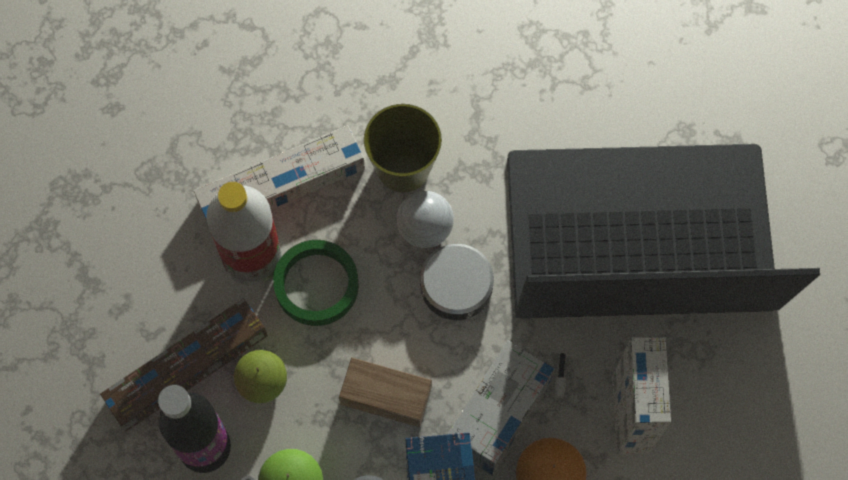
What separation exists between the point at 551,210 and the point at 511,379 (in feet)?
0.776

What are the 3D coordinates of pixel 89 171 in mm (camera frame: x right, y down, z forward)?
(-402, -82, 1853)

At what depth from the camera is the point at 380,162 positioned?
1.853 meters

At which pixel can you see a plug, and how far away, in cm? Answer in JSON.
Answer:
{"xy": [560, 378], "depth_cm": 175.9}

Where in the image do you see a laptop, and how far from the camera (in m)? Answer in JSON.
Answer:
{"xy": [644, 232], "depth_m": 1.816}

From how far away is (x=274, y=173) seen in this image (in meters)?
1.812

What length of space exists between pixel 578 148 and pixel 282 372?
44.8cm

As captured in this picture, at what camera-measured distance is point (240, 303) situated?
176.0 cm

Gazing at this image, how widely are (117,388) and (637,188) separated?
2.127 feet

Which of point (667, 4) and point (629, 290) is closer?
point (629, 290)

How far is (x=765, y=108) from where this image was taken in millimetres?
1883

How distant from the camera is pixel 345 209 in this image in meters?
1.838

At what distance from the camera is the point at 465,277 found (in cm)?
177.4

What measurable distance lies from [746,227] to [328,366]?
0.517m

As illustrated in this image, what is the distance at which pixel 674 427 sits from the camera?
5.750 feet

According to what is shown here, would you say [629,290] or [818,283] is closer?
[629,290]

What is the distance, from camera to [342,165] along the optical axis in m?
1.815

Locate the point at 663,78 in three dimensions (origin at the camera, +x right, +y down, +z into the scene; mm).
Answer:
(294, -198, 1895)

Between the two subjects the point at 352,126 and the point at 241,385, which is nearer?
the point at 241,385
